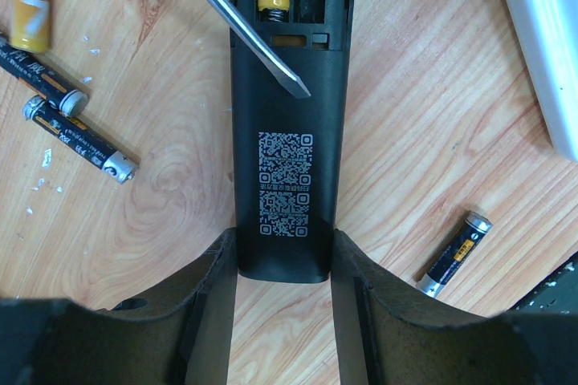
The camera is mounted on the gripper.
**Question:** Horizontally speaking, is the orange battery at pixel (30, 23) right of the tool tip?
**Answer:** no

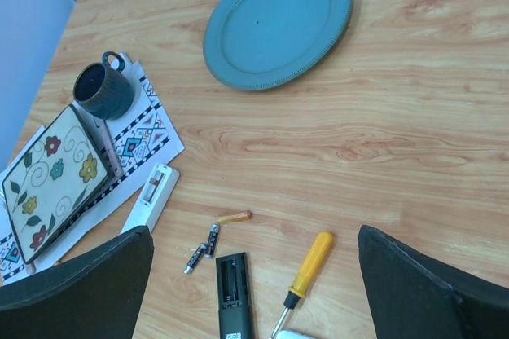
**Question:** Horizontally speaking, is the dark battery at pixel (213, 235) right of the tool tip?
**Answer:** no

